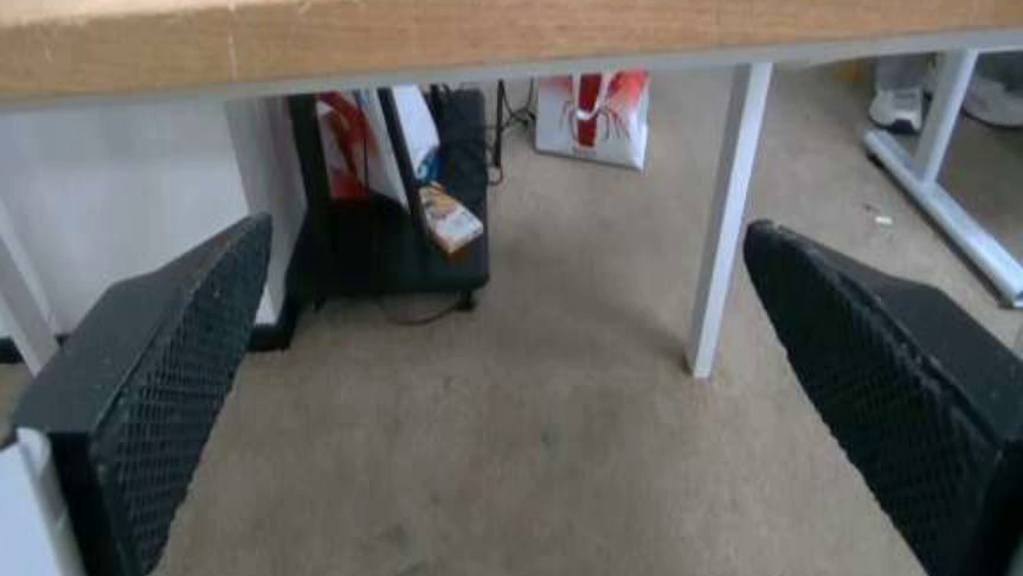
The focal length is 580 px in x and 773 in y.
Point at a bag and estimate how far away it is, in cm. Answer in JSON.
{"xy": [591, 114], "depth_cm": 146.6}
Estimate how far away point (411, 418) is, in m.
1.018
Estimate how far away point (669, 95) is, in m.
1.782
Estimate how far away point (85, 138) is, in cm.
96.1
